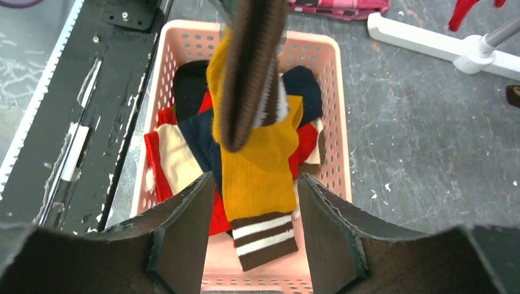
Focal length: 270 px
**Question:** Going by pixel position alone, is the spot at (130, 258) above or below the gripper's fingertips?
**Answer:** below

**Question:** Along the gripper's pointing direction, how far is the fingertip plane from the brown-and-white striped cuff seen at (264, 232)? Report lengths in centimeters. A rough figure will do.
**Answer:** 3

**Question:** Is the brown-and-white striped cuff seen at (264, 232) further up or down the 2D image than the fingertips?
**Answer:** down

